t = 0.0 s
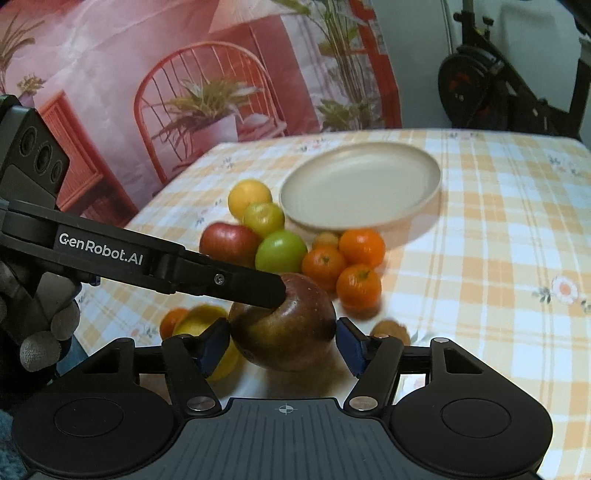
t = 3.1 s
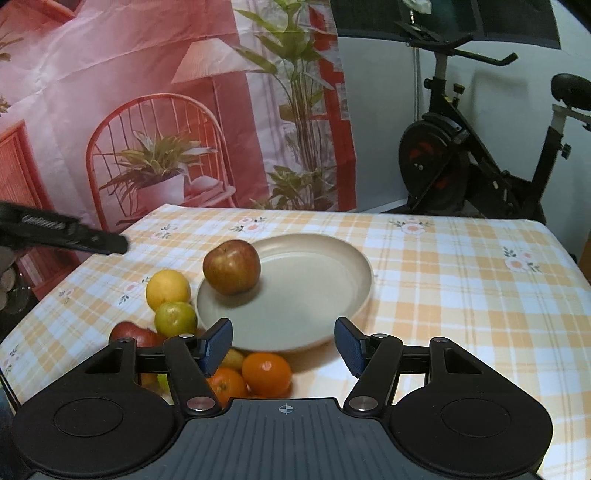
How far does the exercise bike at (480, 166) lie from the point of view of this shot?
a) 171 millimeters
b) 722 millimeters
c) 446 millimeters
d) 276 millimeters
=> b)
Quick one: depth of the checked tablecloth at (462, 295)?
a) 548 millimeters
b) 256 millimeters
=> b)
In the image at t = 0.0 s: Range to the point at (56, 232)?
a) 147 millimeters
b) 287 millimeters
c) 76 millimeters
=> c)
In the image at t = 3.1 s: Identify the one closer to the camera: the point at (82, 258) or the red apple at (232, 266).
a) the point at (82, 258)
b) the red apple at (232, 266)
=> b)
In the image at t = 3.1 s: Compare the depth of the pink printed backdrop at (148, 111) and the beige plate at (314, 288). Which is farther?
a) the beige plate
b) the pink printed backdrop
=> b)
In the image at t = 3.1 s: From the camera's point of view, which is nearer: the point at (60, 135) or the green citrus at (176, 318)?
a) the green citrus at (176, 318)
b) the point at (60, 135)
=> a)
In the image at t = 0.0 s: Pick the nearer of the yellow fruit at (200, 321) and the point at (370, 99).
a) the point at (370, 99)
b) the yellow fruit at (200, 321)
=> b)
